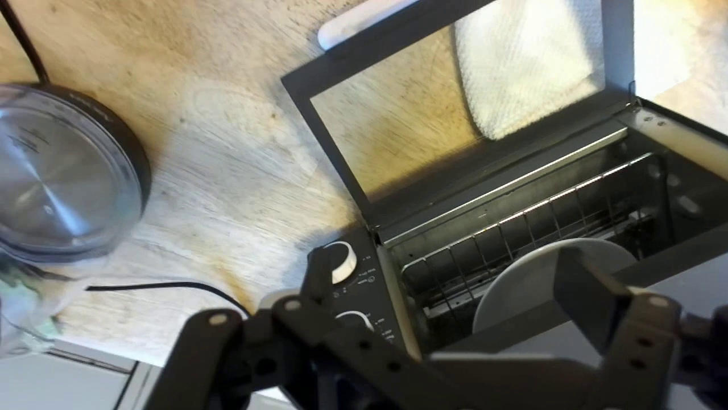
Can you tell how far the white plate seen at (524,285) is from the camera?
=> 38.1 centimetres
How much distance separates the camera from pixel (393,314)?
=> 32.6 centimetres
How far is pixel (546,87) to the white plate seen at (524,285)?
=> 18.1 centimetres
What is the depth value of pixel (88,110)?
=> 31.6 centimetres
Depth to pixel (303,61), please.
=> 36.2 centimetres
